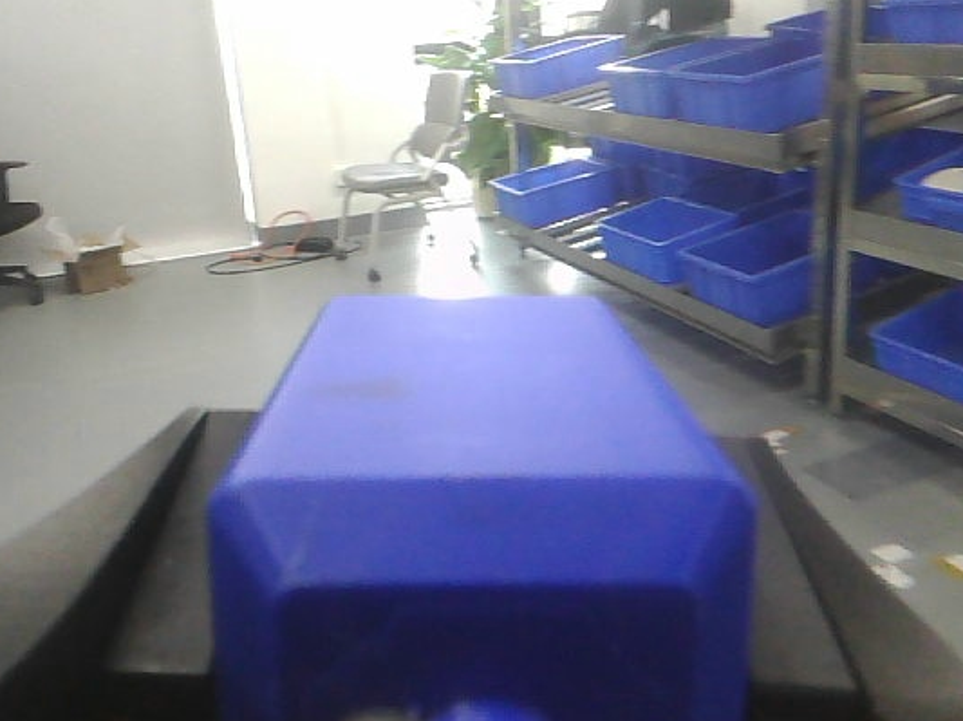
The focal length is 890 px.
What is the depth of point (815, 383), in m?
2.380
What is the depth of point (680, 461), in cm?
7.5
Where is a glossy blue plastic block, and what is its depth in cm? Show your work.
Position in the image: (476, 515)
Edge pixels: (210, 531), (754, 531)
Span in pixels = 754 - 210 = 544 px
True span ≈ 4.2 cm
Depth = focal length * true span / span in pixels = 890 * 4.2 / 544 = 6.9 cm
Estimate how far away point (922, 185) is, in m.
1.972
